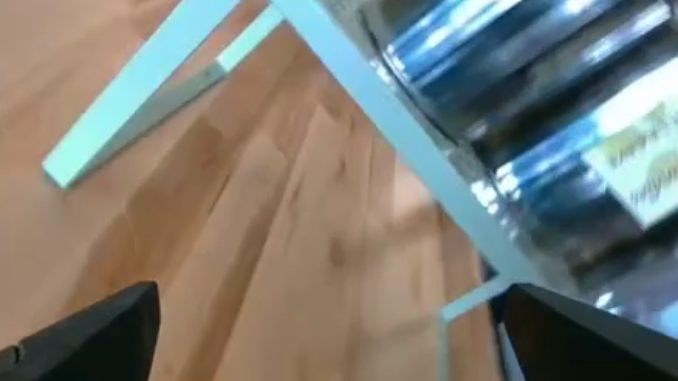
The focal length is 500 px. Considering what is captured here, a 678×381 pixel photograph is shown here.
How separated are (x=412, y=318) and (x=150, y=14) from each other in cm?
33.5

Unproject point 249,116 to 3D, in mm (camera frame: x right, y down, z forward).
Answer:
(-74, -60, 412)

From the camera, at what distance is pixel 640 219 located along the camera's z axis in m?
0.218

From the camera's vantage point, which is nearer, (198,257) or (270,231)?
(198,257)

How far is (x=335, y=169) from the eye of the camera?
1.616 ft

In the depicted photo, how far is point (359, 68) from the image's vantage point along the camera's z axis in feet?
0.645

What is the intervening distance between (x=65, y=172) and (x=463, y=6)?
0.187 meters

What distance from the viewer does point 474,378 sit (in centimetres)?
49.4

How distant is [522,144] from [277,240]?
0.578 feet

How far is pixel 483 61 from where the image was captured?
206mm

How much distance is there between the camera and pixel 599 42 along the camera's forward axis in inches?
8.18

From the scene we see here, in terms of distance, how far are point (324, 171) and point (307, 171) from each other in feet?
0.101

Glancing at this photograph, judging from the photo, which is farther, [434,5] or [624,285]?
[624,285]

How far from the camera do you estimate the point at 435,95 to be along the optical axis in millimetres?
216

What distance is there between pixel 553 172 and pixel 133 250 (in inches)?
7.86

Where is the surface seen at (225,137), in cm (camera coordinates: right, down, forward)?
(-8.4, -3.9, 36.4)

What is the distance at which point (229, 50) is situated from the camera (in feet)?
1.377

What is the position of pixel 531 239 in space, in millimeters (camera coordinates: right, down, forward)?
(89, 23, 243)

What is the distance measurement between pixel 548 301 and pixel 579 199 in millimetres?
153

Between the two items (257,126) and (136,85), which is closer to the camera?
(136,85)

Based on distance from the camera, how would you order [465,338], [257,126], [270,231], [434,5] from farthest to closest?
[465,338] → [257,126] → [270,231] → [434,5]

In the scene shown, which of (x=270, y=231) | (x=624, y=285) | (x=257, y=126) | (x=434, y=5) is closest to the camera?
(x=434, y=5)

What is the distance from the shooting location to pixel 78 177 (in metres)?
0.232
